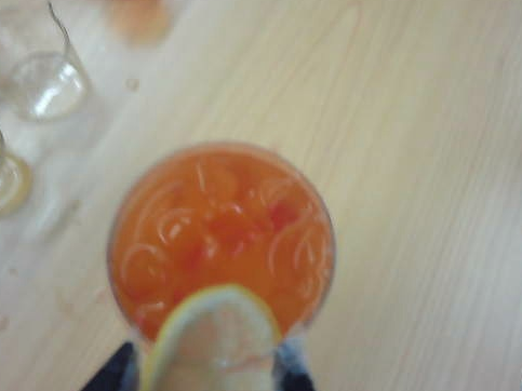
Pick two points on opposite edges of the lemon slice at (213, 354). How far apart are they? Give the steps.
Actual span ≈ 3.1 cm
Endpoints: (150, 354), (271, 354)
Apparent span = 271 - 150 = 121 px
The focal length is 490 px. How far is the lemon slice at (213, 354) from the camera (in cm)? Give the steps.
Distance from the camera = focal length · actual span / apparent span = 490 · 3.1 / 121 = 12.6 cm
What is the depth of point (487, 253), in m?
0.353
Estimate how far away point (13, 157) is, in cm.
34.6
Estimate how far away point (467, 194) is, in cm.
36.6
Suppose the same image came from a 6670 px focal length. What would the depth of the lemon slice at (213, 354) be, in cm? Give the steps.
Distance from the camera = focal length · actual span / apparent span = 6670 · 3.1 / 121 = 170.9 cm
